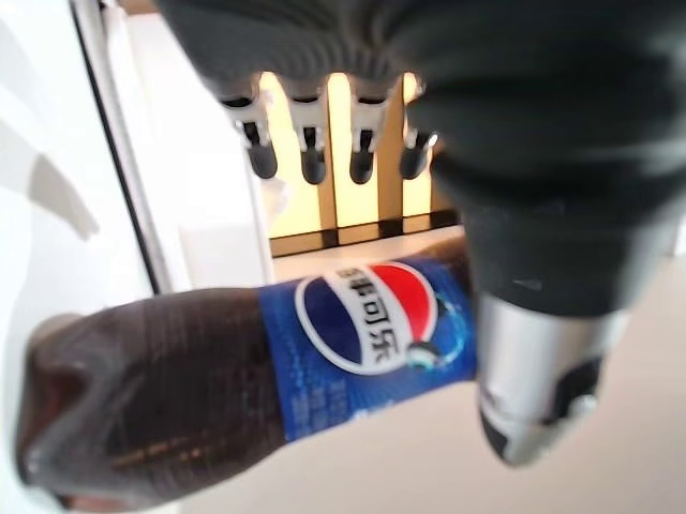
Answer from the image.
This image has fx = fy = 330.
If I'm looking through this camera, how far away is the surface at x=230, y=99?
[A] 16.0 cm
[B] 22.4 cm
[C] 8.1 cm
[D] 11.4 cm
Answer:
[D]
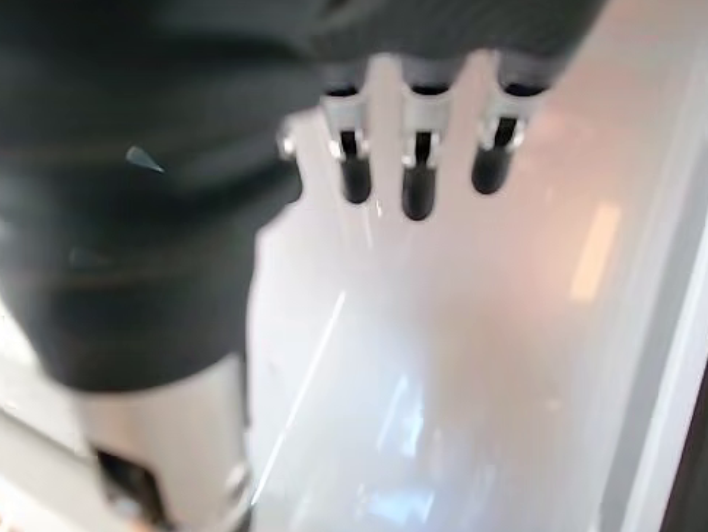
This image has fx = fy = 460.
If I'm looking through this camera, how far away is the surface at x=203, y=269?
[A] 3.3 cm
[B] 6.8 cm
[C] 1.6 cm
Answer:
[B]
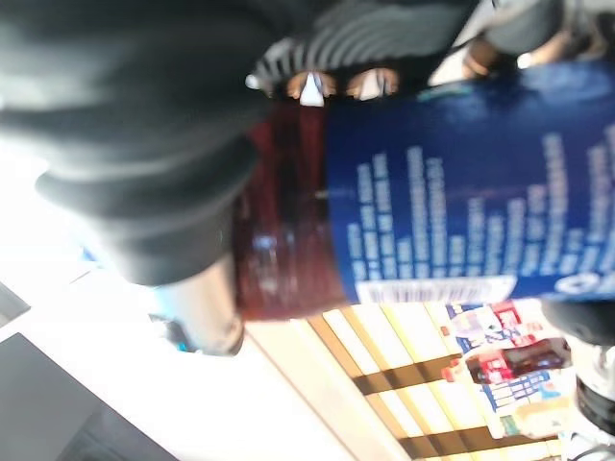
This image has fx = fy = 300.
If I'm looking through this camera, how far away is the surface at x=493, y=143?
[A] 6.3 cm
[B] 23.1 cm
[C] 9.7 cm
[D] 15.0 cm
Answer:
[A]
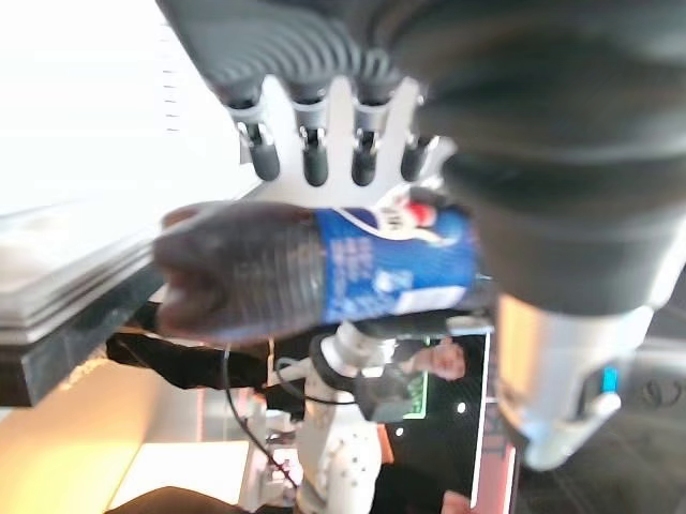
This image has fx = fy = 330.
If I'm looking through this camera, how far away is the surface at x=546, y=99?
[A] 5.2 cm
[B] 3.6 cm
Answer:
[A]
